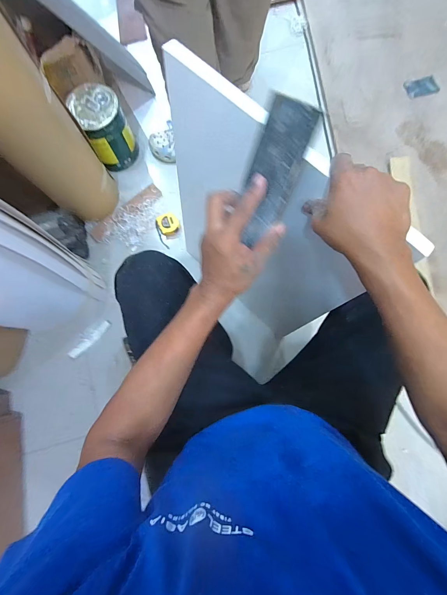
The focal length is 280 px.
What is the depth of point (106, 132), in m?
0.875
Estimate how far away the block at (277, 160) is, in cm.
34.0
